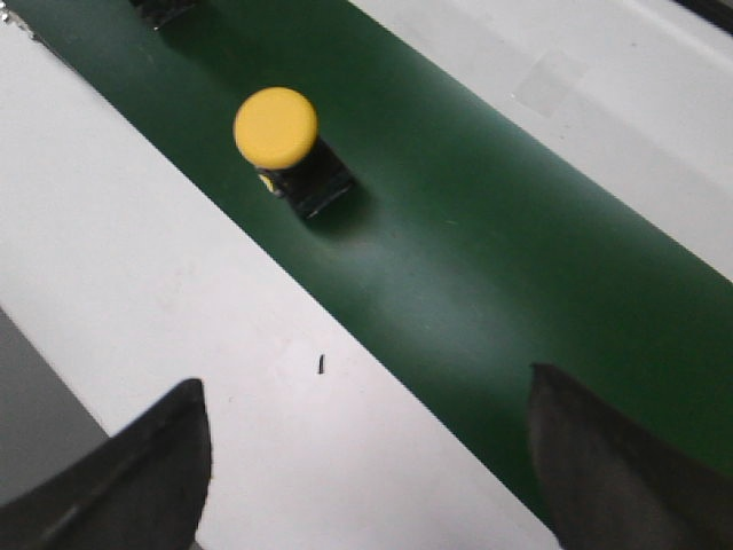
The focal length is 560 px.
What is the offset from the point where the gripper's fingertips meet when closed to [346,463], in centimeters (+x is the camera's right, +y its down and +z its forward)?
(-1.3, 9.4, 23.7)

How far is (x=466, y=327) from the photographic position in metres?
0.291

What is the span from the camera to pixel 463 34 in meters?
0.408

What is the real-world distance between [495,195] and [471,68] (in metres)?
0.138

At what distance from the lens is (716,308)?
27.2 centimetres

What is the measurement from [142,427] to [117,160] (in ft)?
1.280

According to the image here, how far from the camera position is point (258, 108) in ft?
0.770

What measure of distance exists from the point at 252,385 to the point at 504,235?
19.5 cm

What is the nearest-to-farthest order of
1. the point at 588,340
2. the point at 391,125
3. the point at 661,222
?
the point at 588,340 < the point at 391,125 < the point at 661,222

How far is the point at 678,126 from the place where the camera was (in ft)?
1.209

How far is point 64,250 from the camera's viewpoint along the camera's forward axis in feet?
1.384

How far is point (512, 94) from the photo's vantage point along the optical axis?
39.1cm

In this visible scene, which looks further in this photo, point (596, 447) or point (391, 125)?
point (391, 125)

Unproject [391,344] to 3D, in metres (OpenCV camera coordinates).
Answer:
(0.015, 0.043, 0.296)

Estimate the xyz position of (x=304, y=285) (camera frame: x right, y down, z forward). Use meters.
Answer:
(-0.033, 0.013, 0.313)

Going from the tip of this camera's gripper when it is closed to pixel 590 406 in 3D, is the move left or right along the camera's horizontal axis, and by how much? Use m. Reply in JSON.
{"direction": "right", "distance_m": 0.035}

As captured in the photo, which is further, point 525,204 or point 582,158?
point 582,158

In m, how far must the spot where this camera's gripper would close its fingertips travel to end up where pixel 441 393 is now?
0.176

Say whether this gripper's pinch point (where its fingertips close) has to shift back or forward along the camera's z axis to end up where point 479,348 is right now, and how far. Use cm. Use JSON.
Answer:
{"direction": "forward", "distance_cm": 17.1}

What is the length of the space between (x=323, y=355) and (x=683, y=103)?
0.288 meters

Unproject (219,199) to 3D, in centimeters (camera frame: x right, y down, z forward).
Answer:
(-8.5, -3.7, 33.6)

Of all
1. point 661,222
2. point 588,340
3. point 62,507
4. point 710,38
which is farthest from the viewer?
point 710,38

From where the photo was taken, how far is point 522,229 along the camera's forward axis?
298 millimetres

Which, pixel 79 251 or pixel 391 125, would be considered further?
pixel 79 251

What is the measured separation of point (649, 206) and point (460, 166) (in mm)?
135

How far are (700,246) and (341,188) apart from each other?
0.223 metres

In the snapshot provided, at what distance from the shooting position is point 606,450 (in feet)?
0.283
